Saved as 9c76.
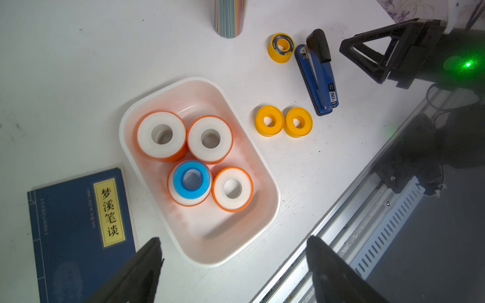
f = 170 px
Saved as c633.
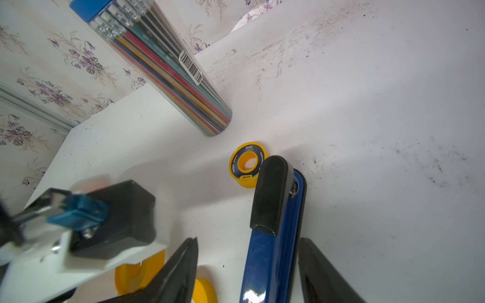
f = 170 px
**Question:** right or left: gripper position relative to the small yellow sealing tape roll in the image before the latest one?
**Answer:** left

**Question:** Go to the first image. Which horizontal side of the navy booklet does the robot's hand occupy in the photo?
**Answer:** right

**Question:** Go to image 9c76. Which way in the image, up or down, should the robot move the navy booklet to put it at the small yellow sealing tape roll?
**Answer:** up

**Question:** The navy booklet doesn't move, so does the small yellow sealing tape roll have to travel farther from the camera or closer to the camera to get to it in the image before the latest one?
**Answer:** closer

